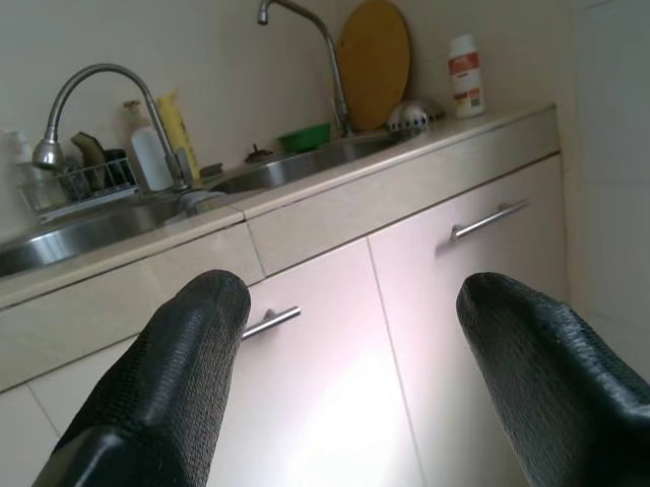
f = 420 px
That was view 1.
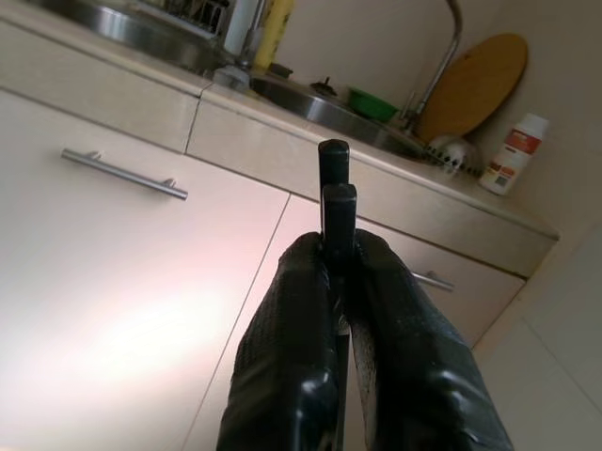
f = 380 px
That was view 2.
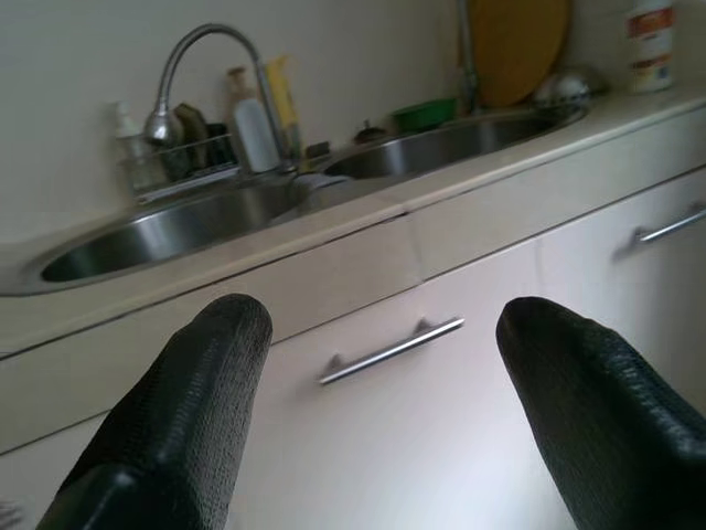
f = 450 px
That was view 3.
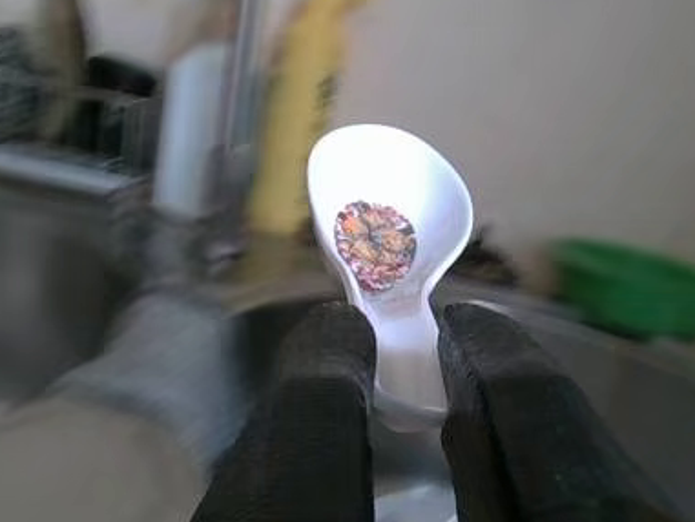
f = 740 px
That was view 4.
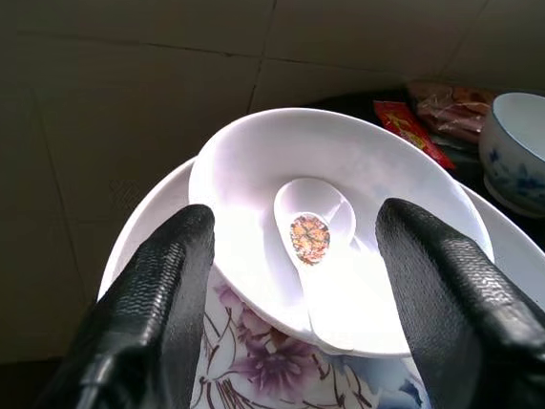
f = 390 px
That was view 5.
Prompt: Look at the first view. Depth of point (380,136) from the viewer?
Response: I'd estimate 845 millimetres.

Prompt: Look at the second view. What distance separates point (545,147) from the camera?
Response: Somewhere near 641 millimetres.

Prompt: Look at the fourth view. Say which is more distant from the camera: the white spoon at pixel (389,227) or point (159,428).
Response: Point (159,428) sits farther back.

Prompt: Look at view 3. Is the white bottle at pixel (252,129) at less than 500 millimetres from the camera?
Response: nope

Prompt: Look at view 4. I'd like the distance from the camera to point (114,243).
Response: 500 millimetres or so.

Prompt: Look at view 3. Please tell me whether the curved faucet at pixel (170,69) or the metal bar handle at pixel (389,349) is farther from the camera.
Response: That would be the curved faucet.

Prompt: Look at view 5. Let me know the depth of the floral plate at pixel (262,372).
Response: Its depth is about 161 millimetres.

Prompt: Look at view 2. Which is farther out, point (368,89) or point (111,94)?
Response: That would be point (368,89).

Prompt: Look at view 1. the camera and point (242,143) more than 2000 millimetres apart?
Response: nope

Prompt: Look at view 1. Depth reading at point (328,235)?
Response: The depth is 503 millimetres.

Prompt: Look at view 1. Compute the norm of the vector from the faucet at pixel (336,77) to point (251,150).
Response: Looks like 271 millimetres.

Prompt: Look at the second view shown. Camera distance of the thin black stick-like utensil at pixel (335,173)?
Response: I'd say 94 millimetres.

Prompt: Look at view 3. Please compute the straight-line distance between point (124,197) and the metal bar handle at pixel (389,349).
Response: Just about 651 millimetres.

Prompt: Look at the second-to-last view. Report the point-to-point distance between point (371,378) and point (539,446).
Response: ~22 millimetres

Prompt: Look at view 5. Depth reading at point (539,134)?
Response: Point (539,134) sits about 307 millimetres away.

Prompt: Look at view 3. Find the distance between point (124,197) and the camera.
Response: 823 millimetres.

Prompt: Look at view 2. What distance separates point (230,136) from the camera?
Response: Looks like 461 millimetres.

